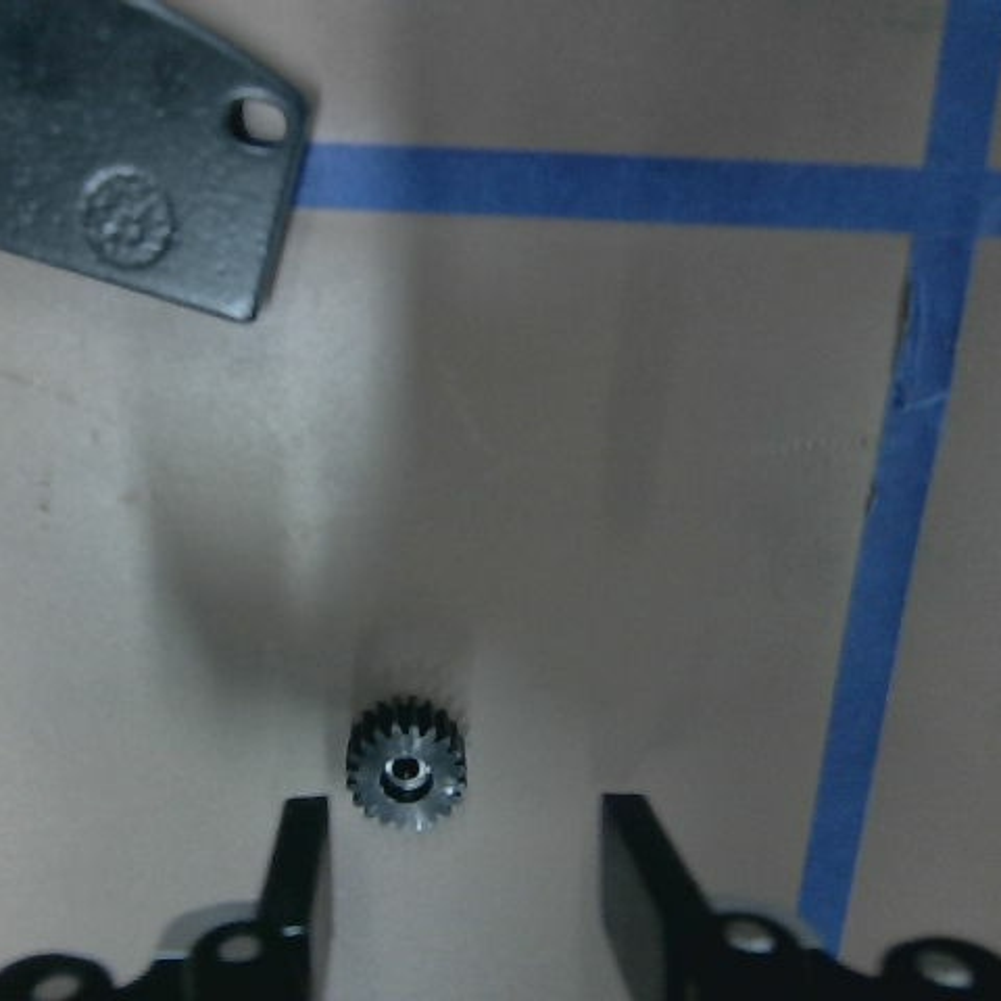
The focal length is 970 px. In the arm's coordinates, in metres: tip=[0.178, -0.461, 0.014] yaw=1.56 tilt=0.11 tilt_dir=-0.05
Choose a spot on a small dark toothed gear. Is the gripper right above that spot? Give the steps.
Small dark toothed gear: at (405, 749)
Going straight down, the gripper lands at: (459, 810)
Gap right in the image ~ -0.010 m
Gap up in the image ~ 0.012 m
Image right, in the arm's axes = (cos(yaw), sin(yaw)) = (cos(1.56), sin(1.56)) = (0.011, 1.000)
Image up, in the arm's axes = (-sin(yaw), cos(yaw)) = (-1.000, 0.011)
Move = gap right * image right + gap up * image up = -0.010 * (0.011, 1.000) + 0.012 * (-1.000, 0.011) = (-0.012, -0.010) m
Target = tip + move = (0.178, -0.461) + (-0.012, -0.010) = (0.166, -0.471) m
Distance to move = sqrt((-0.012)**2 + (-0.010)**2) = 0.016 m
Lined up (within 0.02 m)? 0.016 < 0.02, so yes
